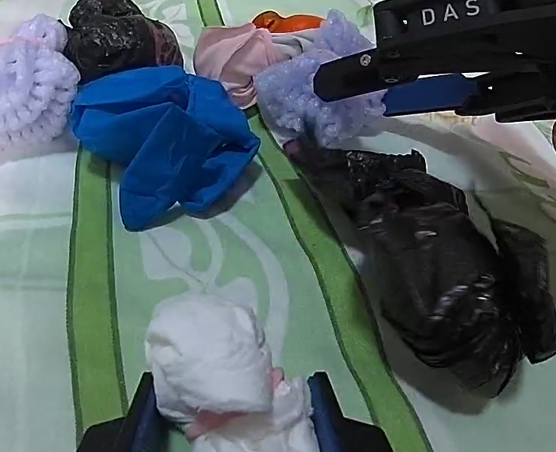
The surface at 13,253 is farther from the camera than the white tissue wad near 227,374 by 51 mm.
The z-distance from the camera to the surface at 13,398 is 110 mm.
Of the surface at 476,131 and the surface at 107,75, the one farther from the camera is the surface at 476,131.
For the surface at 14,163 versus the surface at 442,27, closer to the camera is the surface at 442,27.
Looking through the camera, the surface at 96,196 is about 182 mm away.
